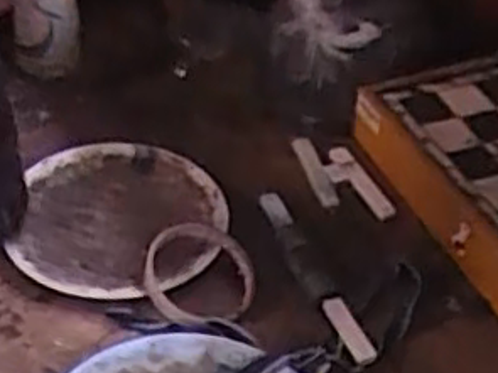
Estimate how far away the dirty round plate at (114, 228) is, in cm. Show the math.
Edges: (4, 247), (220, 249)
Physical size ~ 16.8 cm
Size in the image = sqrt((220 - 4)**2 + (249 - 247)**2) = 216 px
Focal length ~ 1010 px
Distance = focal length * physical size / size in the image = 1010 * 16.8 / 216 = 78.6 cm
